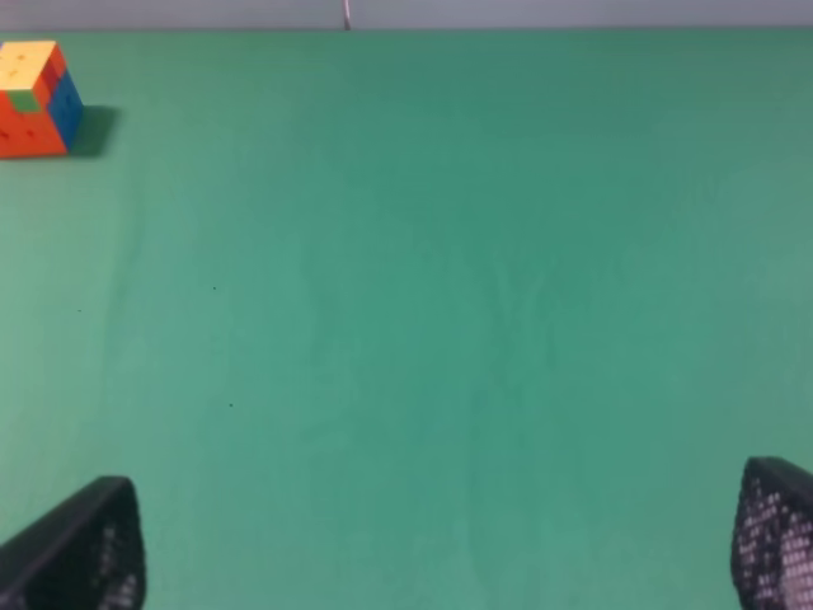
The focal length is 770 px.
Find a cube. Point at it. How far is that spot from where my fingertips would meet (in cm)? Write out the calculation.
Where the fingertips would meet: pixel (425, 498), depth ~ 12.0 cm
Cube: pixel (41, 104), depth ~ 52.3 cm
Forward = object depth - fingertip depth = 52.3 - 12.0 = 40.3 cm
Right of the fingertips ~ -24.9 cm
Down from the fingertips ~ -16.4 cm
Distance = sqrt(forward**2 + right**2 + down**2) = sqrt(40.3**2 + (-24.9)**2 + (-16.4)**2) = 50.1 cm
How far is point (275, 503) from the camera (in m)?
0.39
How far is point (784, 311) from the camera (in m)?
0.47
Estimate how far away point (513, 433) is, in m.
0.41
